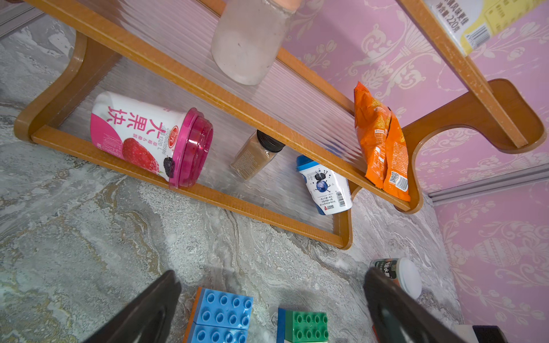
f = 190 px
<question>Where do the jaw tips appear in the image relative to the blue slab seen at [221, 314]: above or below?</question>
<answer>above</answer>
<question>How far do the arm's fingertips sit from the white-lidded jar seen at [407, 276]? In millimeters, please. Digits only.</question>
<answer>416</answer>
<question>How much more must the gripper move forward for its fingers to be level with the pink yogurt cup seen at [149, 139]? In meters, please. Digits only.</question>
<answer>0.137</answer>
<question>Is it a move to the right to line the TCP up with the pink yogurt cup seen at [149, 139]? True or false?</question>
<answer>false</answer>
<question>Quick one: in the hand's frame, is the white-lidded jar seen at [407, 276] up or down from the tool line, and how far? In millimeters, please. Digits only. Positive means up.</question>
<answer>-261</answer>
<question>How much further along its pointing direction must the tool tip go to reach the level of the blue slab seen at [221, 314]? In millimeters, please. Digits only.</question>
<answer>64</answer>
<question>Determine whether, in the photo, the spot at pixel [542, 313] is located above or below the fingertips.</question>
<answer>below</answer>
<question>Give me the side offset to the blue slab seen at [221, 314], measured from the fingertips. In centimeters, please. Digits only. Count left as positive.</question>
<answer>5.9</answer>
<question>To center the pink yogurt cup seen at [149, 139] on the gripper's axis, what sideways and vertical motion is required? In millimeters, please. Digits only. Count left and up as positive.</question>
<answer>(133, 20)</answer>
